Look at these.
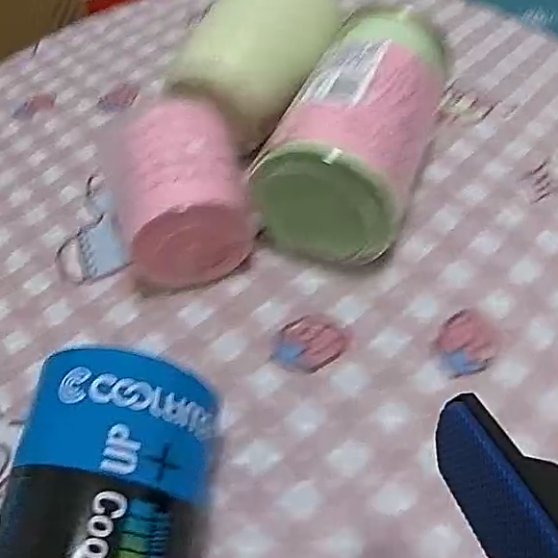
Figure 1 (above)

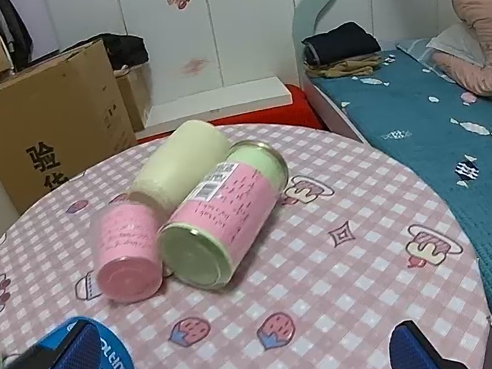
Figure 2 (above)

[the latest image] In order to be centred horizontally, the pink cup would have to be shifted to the right.
